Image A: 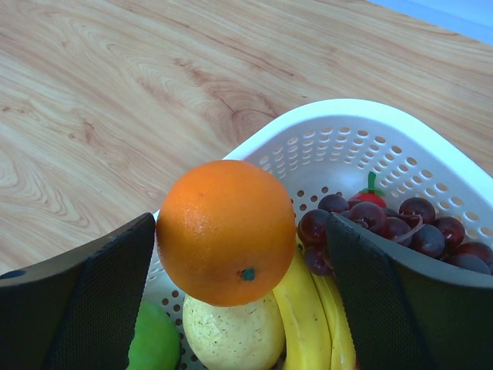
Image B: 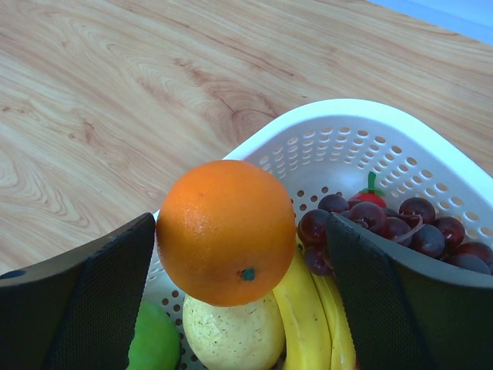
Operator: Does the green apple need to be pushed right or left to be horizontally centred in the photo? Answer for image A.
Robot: Right
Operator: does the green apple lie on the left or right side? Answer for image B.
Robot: Left
